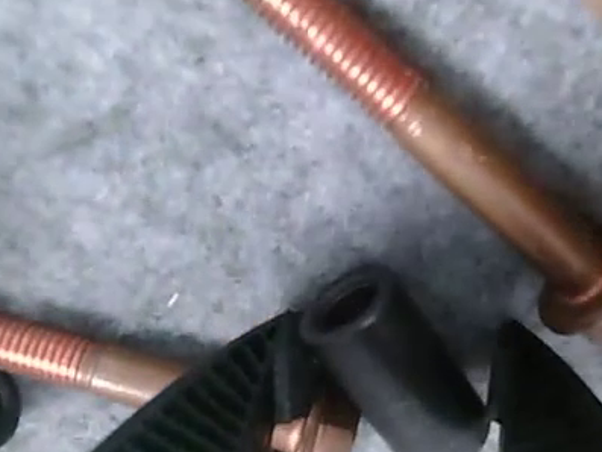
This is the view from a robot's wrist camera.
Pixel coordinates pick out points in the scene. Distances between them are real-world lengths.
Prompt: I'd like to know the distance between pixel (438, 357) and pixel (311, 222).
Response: roughly 2.9 centimeters

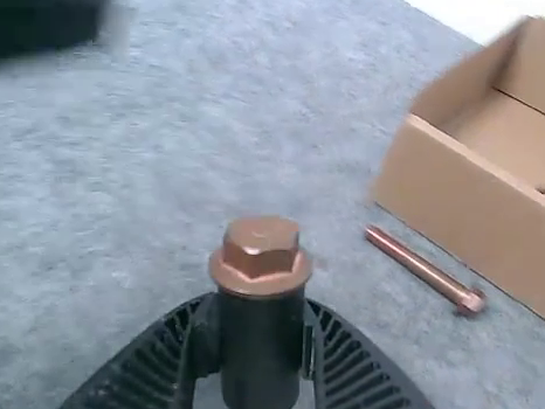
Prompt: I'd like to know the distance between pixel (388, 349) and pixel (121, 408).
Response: roughly 20.2 centimeters

